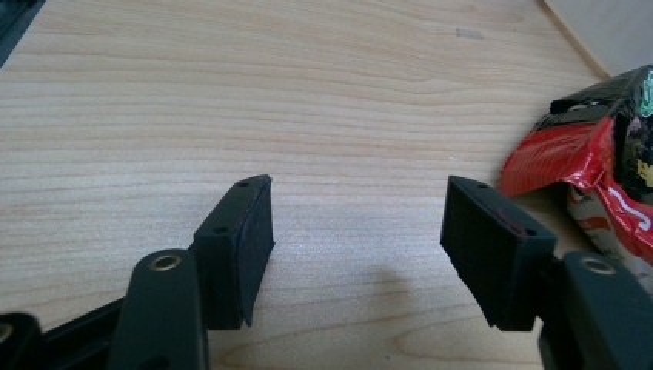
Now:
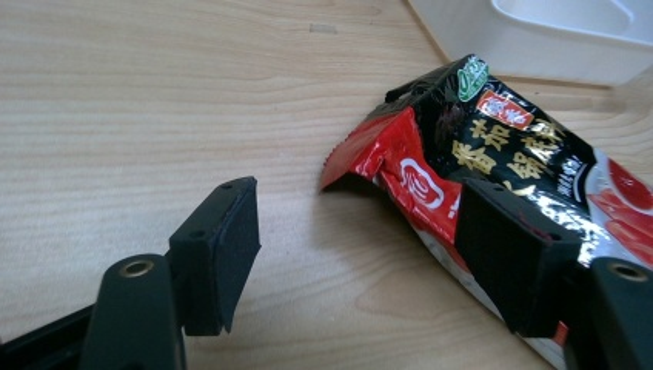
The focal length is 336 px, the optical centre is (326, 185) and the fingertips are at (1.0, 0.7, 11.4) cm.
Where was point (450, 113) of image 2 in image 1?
[635, 128]
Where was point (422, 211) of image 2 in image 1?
[642, 234]
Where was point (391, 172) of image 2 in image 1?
[605, 187]
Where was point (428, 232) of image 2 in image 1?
[647, 258]
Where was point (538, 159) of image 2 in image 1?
out of view
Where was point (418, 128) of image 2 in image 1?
[613, 142]
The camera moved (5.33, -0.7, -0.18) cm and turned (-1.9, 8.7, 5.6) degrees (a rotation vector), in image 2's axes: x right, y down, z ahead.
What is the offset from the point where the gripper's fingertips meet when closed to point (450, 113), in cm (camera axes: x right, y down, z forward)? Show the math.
Same point in image 1: (635, 128)
Lens distortion: small
With the camera's turn undone = (635, 128) rotated by (1.9, -8.7, -5.6) degrees = (547, 99)
Shift in x = 547 - 450 = 97 px
Pixels from centre = 547 - 326 = 221 px
Depth = (focal length · move right - pixels from centre · move ahead) / shift = (336 · 5.33 - 221 · (-0.18)) / 97 = (1790.88 - (-39.78)) / 97 = 1830.66 / 97 = 18.9 cm
Right of the camera = (x - centre x) · depth / focal length = (450 - 326) · 18.9 / 336 = 7.0 cm
Down from the camera = (y - centre y) · depth / focal length = (113 - 185) · 18.9 / 336 = -4.0 cm
Offset = (right, down, depth) - fingertips = (7.0, -4.0, 18.9) - (1.0, 0.7, 11.4) = (6.0, -4.7, 7.5) cm
Between the fingers? no
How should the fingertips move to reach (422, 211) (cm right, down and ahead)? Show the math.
Same point in image 1: (642, 234)
Lens distortion: small
With the camera's turn undone = (642, 234) rotated by (1.9, -8.7, -5.6) degrees = (559, 193)
Shift in x = 559 - 422 = 137 px
Pixels from centre = 559 - 326 = 233 px
Depth = (focal length · move right - pixels from centre · move ahead) / shift = (336 · 5.33 - 233 · (-0.18)) / 137 = (1790.88 - (-41.94)) / 137 = 1832.82 / 137 = 13.4 cm
Right of the camera = (x - centre x) · depth / focal length = (422 - 326) · 13.4 / 336 = 3.8 cm
Down from the camera = (y - centre y) · depth / focal length = (211 - 185) · 13.4 / 336 = 1.0 cm
Offset = (right, down, depth) - fingertips = (3.8, 1.0, 13.4) - (1.0, 0.7, 11.4) = (2.8, 0.3, 2.0) cm
Between the fingers? no
